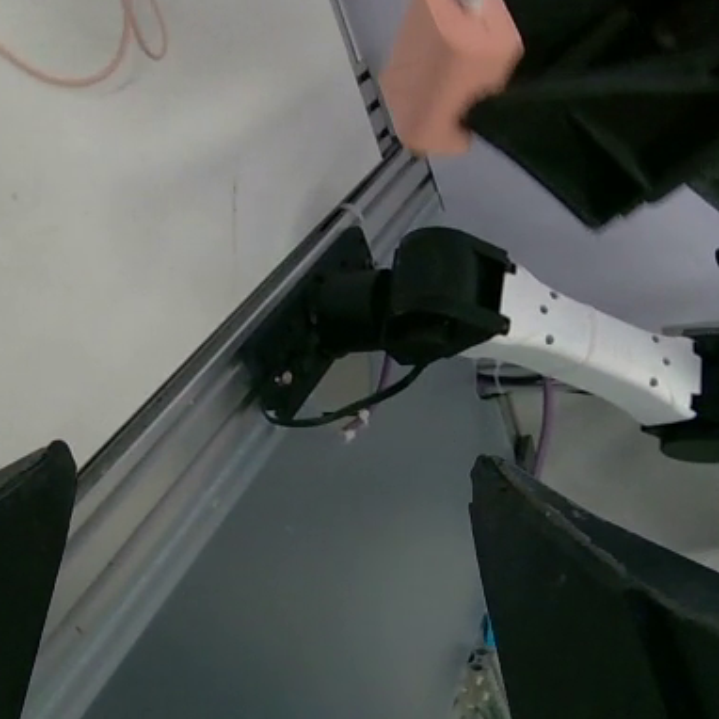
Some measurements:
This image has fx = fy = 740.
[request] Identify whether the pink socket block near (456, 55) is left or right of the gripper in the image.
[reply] Right.
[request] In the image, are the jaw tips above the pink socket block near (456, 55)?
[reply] No.
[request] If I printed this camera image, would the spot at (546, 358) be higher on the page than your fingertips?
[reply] Yes.
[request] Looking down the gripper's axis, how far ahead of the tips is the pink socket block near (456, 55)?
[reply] 138 millimeters forward.
